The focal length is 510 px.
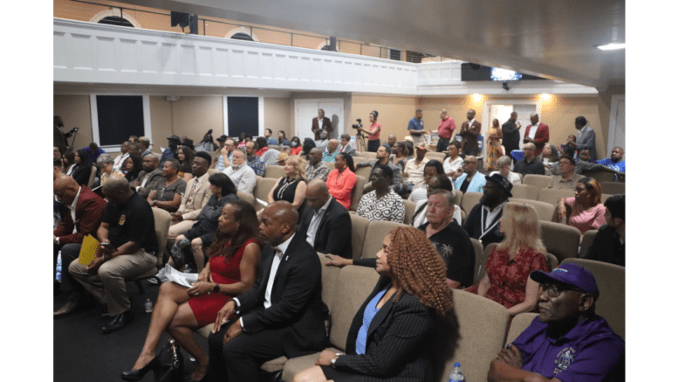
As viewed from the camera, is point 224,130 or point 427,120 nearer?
point 224,130

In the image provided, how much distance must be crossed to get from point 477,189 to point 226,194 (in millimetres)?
2915

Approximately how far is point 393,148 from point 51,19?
762 centimetres

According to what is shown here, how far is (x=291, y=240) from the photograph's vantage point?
3109 mm

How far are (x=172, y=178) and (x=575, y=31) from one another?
4533mm

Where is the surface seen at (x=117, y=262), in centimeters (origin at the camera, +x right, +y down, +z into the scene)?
(-186, 60, 425)

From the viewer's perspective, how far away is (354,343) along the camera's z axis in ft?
8.54

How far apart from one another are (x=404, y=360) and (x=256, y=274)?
147cm

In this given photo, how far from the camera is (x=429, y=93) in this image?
17.4m

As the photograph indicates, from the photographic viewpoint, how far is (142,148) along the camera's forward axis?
9586 millimetres

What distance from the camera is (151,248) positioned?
14.7ft

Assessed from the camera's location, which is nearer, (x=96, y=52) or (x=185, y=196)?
(x=185, y=196)

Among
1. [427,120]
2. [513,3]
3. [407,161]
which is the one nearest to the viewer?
[513,3]

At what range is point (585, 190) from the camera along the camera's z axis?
4.59m

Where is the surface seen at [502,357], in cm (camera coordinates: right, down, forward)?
(72, 73, 222)

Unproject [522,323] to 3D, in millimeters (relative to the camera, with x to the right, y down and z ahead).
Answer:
(835, 604, 2303)

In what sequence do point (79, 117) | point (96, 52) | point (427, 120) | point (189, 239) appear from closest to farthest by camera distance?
point (189, 239) < point (96, 52) < point (79, 117) < point (427, 120)

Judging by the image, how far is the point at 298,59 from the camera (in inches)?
557

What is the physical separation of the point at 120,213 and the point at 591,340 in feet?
12.2

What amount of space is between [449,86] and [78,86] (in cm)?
1092

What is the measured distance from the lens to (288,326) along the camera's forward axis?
9.68 feet

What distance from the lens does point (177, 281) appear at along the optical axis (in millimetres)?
3375

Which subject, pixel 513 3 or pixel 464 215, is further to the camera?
pixel 464 215
